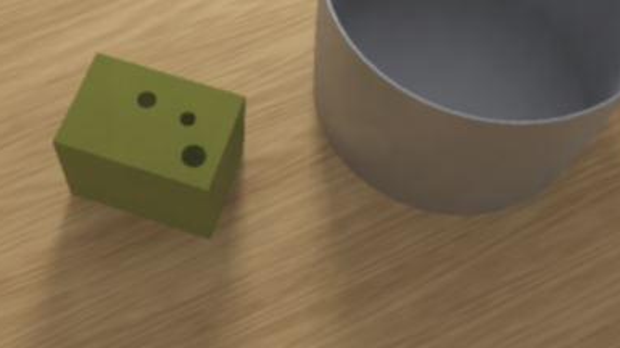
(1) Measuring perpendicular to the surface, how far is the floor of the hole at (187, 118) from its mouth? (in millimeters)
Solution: ~11 millimetres
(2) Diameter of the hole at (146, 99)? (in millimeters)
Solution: ~10 millimetres
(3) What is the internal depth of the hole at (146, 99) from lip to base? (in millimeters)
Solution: ~5 millimetres
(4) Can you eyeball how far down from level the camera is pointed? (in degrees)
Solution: ~64 deg
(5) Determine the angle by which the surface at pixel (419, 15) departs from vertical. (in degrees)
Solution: ~90 deg
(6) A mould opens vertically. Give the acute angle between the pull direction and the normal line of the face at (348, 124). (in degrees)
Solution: ~87 deg
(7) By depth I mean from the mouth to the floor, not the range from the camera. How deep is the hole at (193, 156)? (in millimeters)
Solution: ~10 millimetres
